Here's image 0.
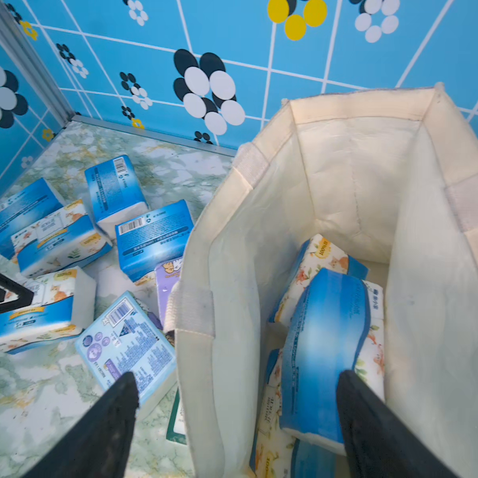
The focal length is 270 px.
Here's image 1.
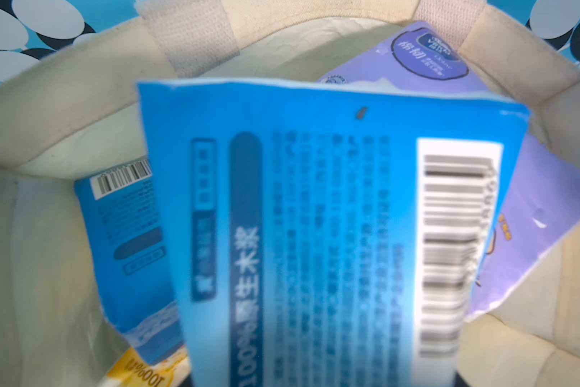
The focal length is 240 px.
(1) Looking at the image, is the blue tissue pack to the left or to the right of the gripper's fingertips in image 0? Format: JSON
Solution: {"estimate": "left"}
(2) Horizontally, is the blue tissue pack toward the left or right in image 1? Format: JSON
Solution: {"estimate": "left"}
